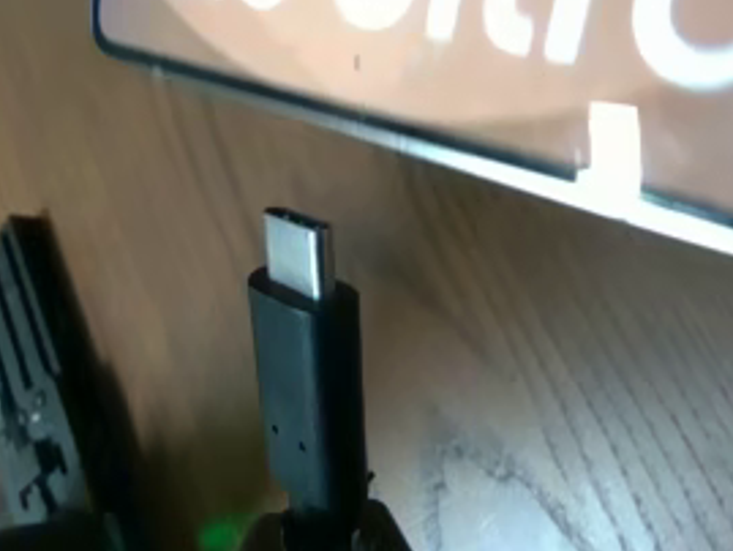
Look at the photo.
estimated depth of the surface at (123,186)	45.6 cm.
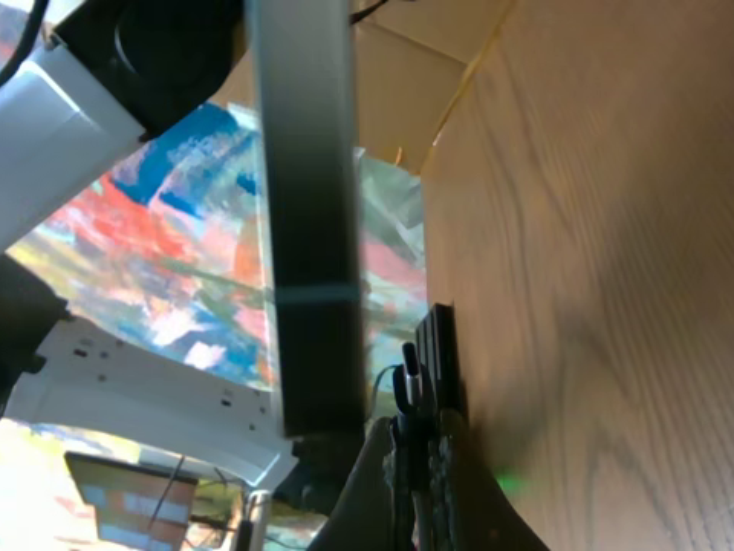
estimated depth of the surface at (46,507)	237.2 cm.
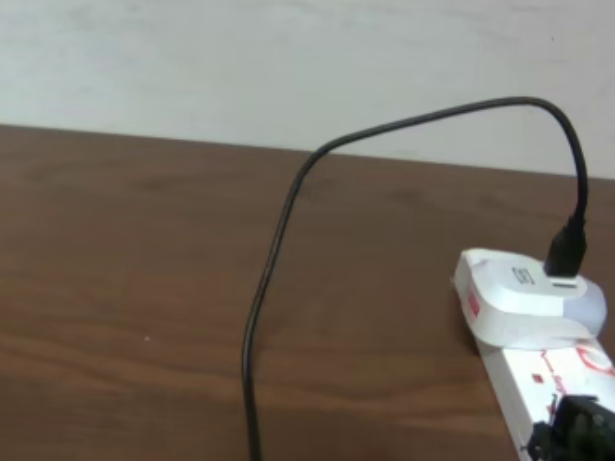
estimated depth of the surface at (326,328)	37.4 cm.
